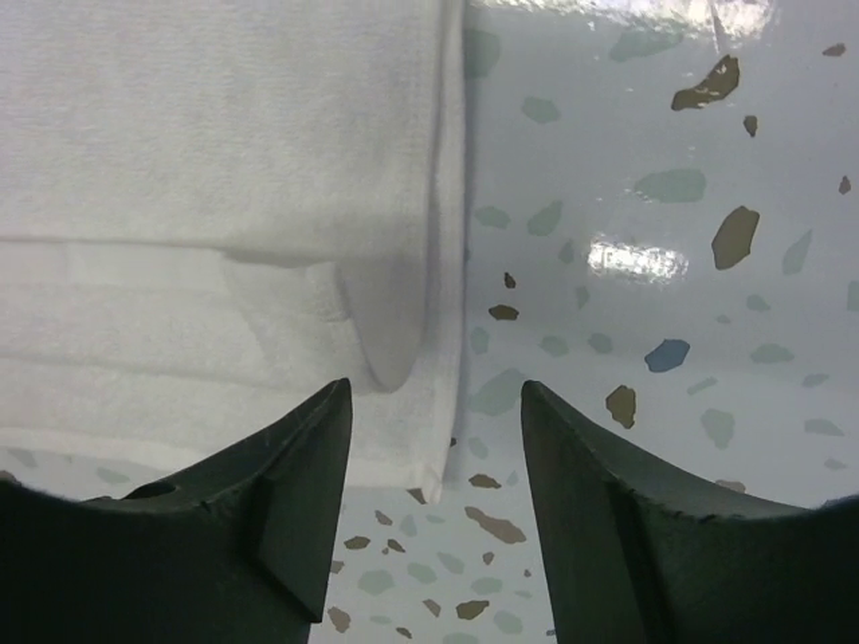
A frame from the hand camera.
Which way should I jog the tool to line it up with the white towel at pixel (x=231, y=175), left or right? Left
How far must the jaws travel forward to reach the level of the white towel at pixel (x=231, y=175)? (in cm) Approx. 7.4cm
